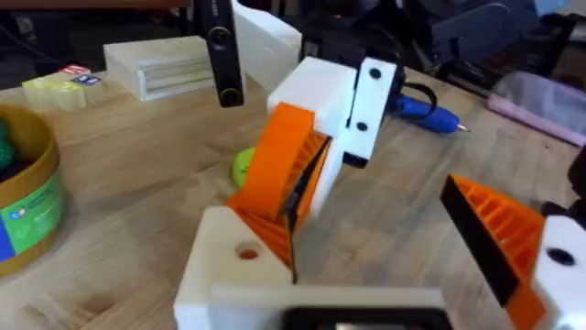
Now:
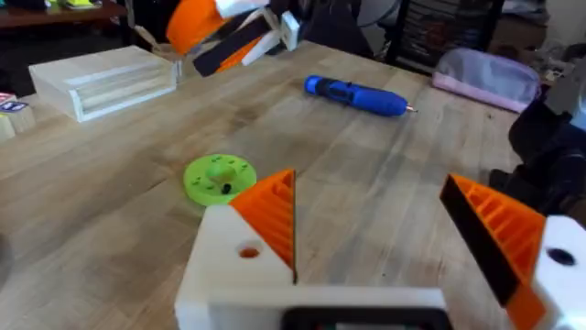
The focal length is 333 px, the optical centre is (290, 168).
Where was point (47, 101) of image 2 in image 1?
[116, 78]
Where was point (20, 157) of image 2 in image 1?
[89, 125]
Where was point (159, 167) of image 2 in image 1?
[211, 152]
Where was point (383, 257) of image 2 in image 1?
[421, 270]
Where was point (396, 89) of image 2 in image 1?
[449, 106]
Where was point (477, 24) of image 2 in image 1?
[541, 50]
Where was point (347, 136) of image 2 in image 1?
[394, 146]
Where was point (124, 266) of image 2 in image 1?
[173, 238]
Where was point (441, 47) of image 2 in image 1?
[500, 69]
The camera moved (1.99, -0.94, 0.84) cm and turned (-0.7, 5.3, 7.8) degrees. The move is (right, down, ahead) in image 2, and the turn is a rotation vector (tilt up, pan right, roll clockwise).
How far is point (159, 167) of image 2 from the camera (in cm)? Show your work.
Match in image 1: (211, 152)
Lens distortion: small
Corrected for the turn = (211, 152) rotated by (0.7, -5.3, -7.8) degrees = (176, 161)
Parallax in x = 176 - 159 = 17 px
Pixels from centre = 176 - 290 = -114 px
Depth = (focal length × move right - pixels from centre × move ahead) / parallax = (333 × 1.99 - (-114) × 0.84) / 17 = (662.67 - (-95.76)) / 17 = 758.43 / 17 = 44.6 cm
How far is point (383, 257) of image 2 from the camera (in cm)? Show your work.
Match in image 1: (421, 270)
Lens distortion: small
Corrected for the turn = (421, 270) rotated by (0.7, -5.3, -7.8) degrees = (398, 246)
Parallax in x = 398 - 383 = 15 px
Pixels from centre = 398 - 290 = 108 px
Depth = (focal length × move right - pixels from centre × move ahead) / parallax = (333 × 1.99 - 108 × 0.84) / 15 = (662.67 - 90.72) / 15 = 571.95 / 15 = 38.1 cm
